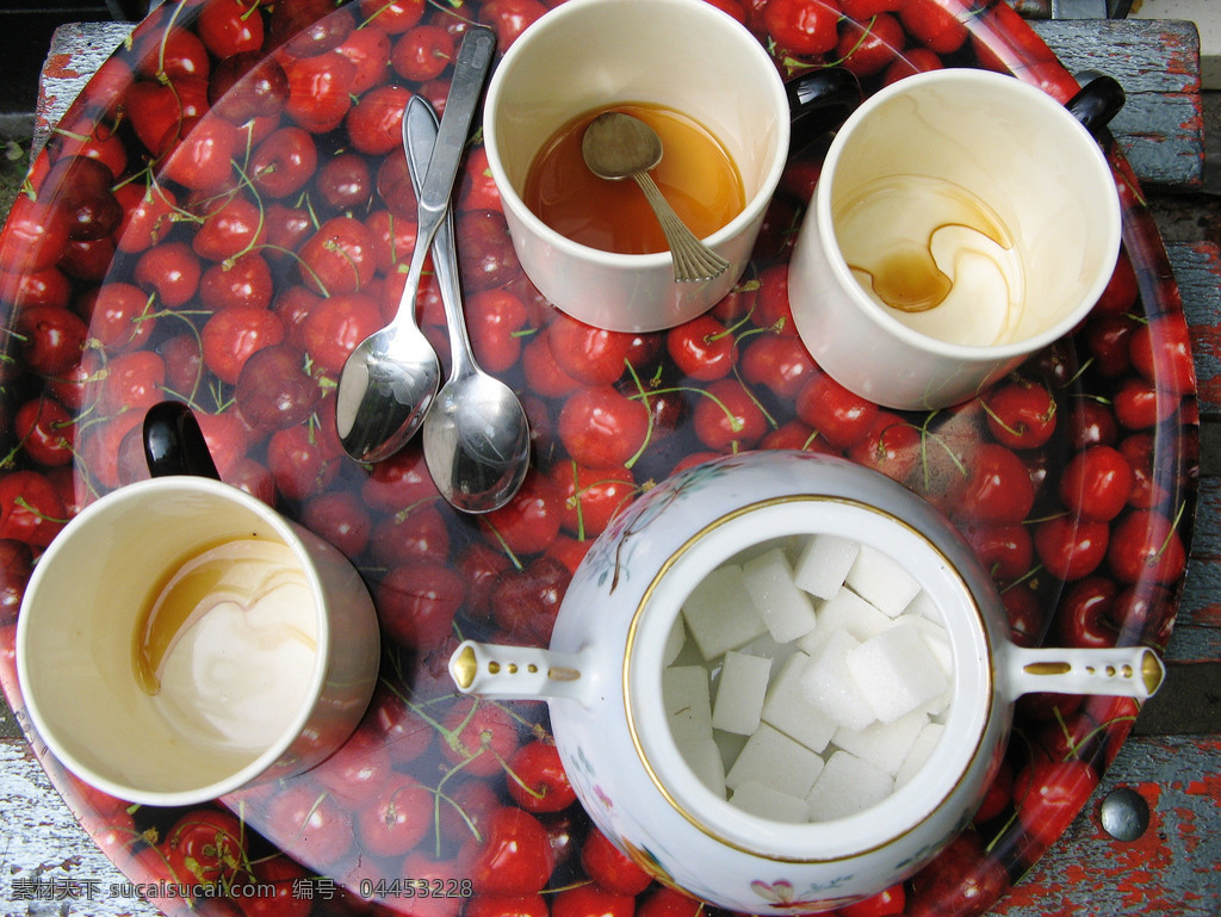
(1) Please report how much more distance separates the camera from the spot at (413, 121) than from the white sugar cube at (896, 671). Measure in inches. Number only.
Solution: 3.2
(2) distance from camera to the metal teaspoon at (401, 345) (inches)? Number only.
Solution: 12.9
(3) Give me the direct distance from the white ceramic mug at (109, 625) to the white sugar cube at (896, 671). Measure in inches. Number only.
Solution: 8.3
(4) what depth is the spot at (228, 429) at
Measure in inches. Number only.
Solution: 13.0
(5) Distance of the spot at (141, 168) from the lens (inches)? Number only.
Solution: 13.5
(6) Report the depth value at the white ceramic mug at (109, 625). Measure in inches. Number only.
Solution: 11.8
